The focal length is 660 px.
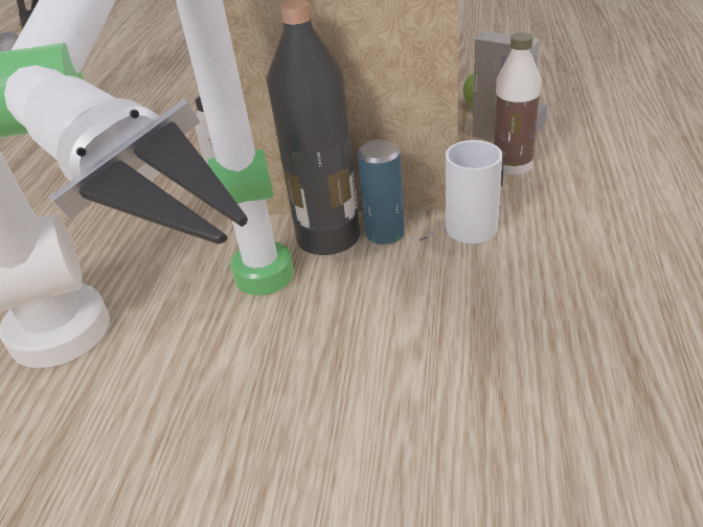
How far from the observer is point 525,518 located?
571 mm

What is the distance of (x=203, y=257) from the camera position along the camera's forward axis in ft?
2.947

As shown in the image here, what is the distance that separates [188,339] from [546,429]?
413mm

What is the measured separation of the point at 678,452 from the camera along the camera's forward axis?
0.603m

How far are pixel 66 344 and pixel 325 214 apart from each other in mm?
330

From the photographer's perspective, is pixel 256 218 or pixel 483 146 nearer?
pixel 256 218

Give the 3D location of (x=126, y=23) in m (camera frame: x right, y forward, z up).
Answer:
(-0.539, 1.630, 0.576)

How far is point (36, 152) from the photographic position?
1.166 metres

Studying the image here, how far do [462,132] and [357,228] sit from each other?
32.4cm

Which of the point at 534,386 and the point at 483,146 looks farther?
the point at 483,146

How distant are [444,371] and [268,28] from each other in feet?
1.462

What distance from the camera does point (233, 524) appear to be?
23.52 inches

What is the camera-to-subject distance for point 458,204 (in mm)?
837

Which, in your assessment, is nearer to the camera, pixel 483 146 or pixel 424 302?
pixel 424 302

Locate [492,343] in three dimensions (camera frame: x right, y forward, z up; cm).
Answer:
(15.7, 73.0, -8.9)

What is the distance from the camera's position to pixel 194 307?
823mm

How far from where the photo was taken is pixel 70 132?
36.4cm

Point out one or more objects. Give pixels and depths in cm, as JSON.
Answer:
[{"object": "bottle", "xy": [313, 135], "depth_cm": 76.5}, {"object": "mug", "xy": [473, 190], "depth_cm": 81.5}]
